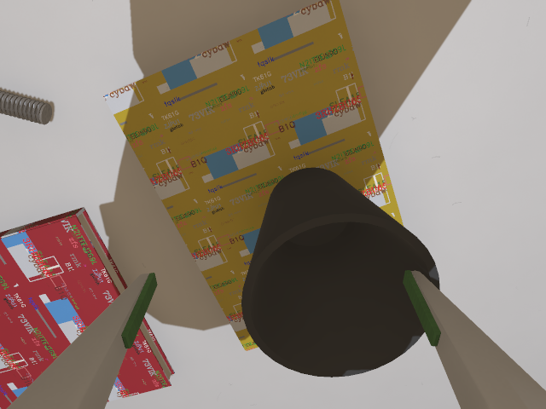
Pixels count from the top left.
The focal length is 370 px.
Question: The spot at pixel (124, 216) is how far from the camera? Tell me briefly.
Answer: Looks like 23.3 centimetres.

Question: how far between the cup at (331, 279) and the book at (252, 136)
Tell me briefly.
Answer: 8.3 centimetres or so.

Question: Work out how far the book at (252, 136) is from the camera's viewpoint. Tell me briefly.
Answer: Looks like 19.2 centimetres.

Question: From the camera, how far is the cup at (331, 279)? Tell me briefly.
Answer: Roughly 18.8 centimetres.

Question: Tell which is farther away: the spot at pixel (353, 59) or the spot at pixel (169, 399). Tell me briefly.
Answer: The farther one is the spot at pixel (169, 399).

